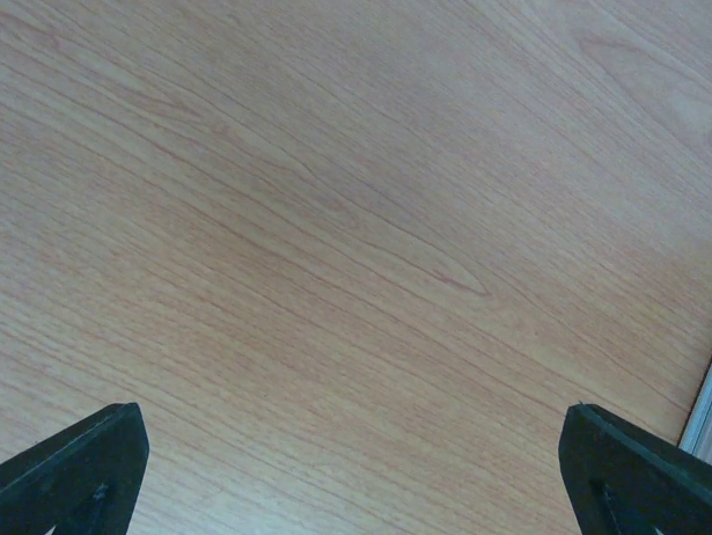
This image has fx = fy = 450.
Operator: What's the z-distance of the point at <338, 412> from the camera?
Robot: 19.9 centimeters.
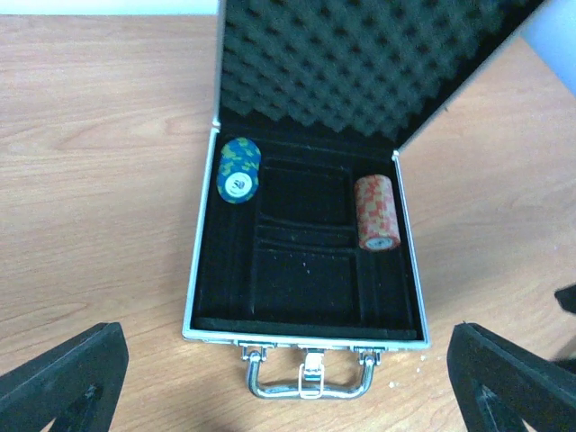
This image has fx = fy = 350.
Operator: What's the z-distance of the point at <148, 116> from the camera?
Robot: 38.6 centimeters.
